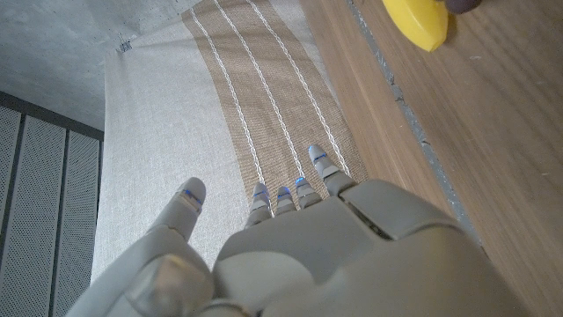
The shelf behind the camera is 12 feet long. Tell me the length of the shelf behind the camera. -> The shelf behind the camera is 12 feet long.
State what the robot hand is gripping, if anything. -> The hand doesn't appear to be gripping anything; its fingers are over a striped cloth.
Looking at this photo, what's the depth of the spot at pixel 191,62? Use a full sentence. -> In camera coordinates, the spot at pixel 191,62 has a depth of 75.1 centimetres.
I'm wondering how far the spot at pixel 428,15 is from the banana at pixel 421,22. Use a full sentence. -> Between the banana at pixel 421,22 and the spot at pixel 428,15, the distance is 0.6 centimetres.
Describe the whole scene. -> A grey robotic hand with blue marks near its fingertips reaches over a pale cloth that has a brown band and white braided stripes. The cloth lies on a brown wood-look surface, with part of a yellow object and a dark object at the top right. A grey floor and a dark slatted panel are visible on the left.
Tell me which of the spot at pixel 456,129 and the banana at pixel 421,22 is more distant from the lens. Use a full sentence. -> When the spot at pixel 456,129 and the banana at pixel 421,22 are compared by camera distance, the farther is the spot at pixel 456,129.
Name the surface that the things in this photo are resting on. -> A wood-look tabletop
